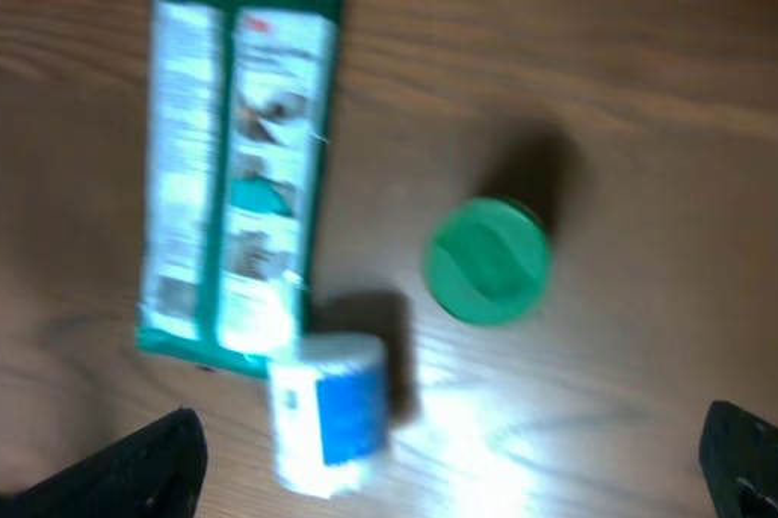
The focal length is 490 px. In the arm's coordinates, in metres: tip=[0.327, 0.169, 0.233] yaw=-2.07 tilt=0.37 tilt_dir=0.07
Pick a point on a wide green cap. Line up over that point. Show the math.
Wide green cap: at (487, 255)
Spot straight below the gripper: (511, 302)
Gap right in the picture ≈ -0.013 m
Gap up in the picture ≈ 0.024 m
Picture right, in the arm's axes = (cos(yaw), sin(yaw)) = (cos(-2.07), sin(-2.07)) = (-0.479, -0.878)
Picture up, in the arm's axes = (-sin(yaw), cos(yaw)) = (0.878, -0.479)
Move = gap right · picture right + gap up · picture up = -0.013 · (-0.479, -0.878) + 0.024 · (0.878, -0.479) = (0.027, 0.000) m
New position = tip + move = (0.327, 0.169) + (0.027, 0.000) = (0.354, 0.169) m
Length of the move = √(0.027² + 0.000²) = 0.027 m
Lined up before the move (within 0.02 m)? 0.027 ≥ 0.02, so no
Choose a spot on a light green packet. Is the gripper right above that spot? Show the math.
Light green packet: at (242, 53)
Spot straight below the gripper: (511, 302)
Gap right in the picture ≈ -0.188 m
Gap up in the picture ≈ 0.151 m
Picture right, in the arm's axes = (cos(yaw), sin(yaw)) = (cos(-2.07), sin(-2.07)) = (-0.479, -0.878)
Picture up, in the arm's axes = (-sin(yaw), cos(yaw)) = (0.878, -0.479)
Move = gap right · picture right + gap up · picture up = -0.188 · (-0.479, -0.878) + 0.151 · (0.878, -0.479) = (0.223, 0.093) m
New position = tip + move = (0.327, 0.169) + (0.223, 0.093) = (0.550, 0.262) m
Length of the move = √(0.223² + 0.093²) = 0.242 m
Lined up (within 0.02 m)? 0.242 ≥ 0.02, so no
